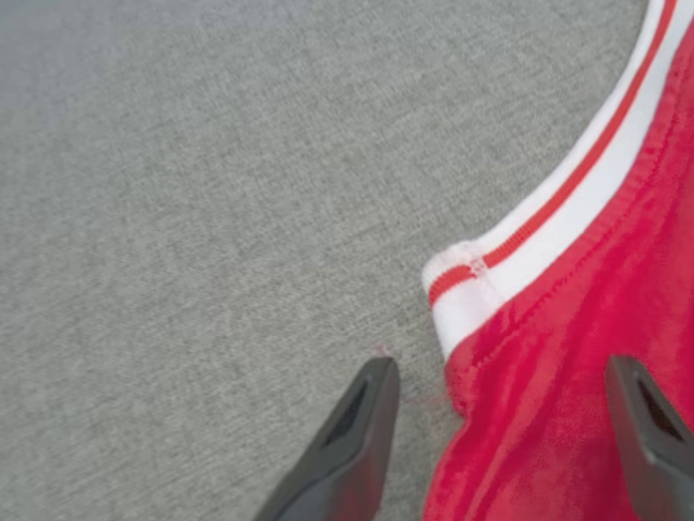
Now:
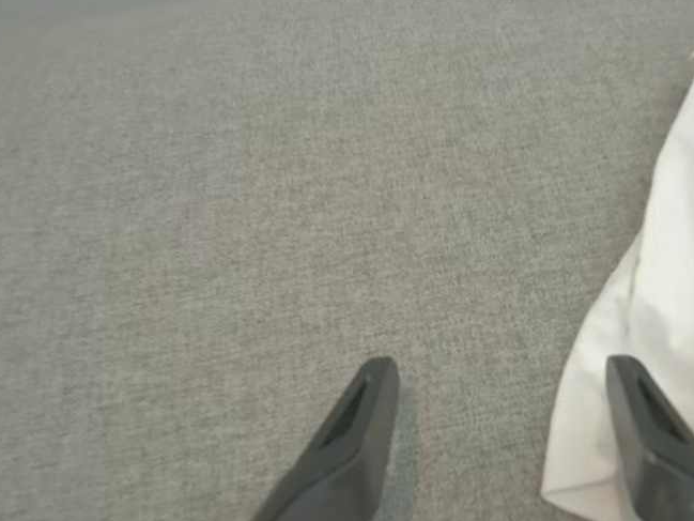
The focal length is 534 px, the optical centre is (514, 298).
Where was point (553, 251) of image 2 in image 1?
[266, 262]
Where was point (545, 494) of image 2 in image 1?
hidden
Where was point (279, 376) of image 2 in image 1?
[14, 474]
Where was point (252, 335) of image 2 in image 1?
out of view
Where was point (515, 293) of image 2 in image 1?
[232, 319]
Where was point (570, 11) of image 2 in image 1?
out of view
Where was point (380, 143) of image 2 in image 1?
[83, 191]
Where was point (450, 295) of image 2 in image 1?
[167, 341]
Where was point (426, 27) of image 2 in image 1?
[126, 37]
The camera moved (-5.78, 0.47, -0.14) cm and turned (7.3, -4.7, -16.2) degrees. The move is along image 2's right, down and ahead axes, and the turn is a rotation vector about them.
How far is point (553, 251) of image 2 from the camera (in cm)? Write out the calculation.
Same point in image 1: (266, 262)
Lens distortion: small
With the camera's turn undone = (266, 262) rotated by (-7.3, 4.7, 16.2) degrees = (328, 270)
Shift in x = 328 − 553 = -225 px
Pixels from centre = 328 − 514 = -186 px
Depth = (focal length × move right − pixels from centre × move ahead) / shift = (534 × (-5.78) − (-186) × (-0.14)) / (-225) = (-3086.52 − 26.04) / (-225) = -3112.56 / (-225) = 13.8 cm
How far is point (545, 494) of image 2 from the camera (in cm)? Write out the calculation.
Same point in image 1: hidden, so can't triangulate
Depth by eye ≈ 10.7 cm
